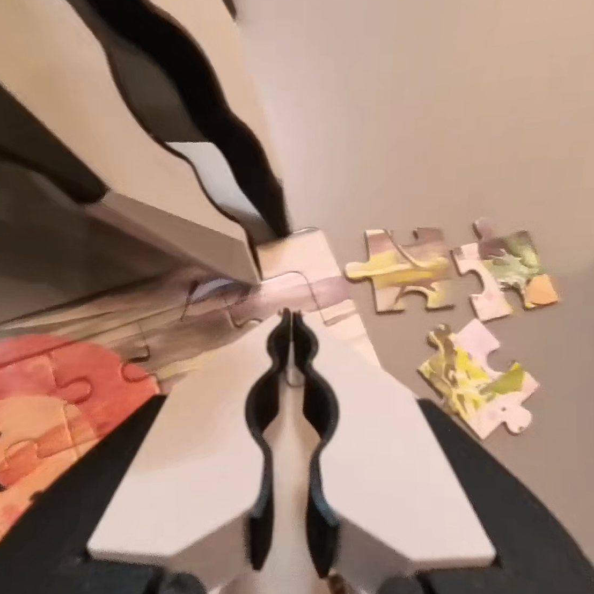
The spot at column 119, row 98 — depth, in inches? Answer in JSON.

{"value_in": 4.2}

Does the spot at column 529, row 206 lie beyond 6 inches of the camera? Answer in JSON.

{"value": true}

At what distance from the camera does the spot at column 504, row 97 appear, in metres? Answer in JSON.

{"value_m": 0.206}

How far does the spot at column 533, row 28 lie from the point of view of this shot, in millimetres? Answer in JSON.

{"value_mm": 223}

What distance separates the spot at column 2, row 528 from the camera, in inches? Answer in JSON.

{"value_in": 4.9}

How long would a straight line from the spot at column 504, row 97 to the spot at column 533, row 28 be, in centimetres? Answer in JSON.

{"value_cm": 4.5}

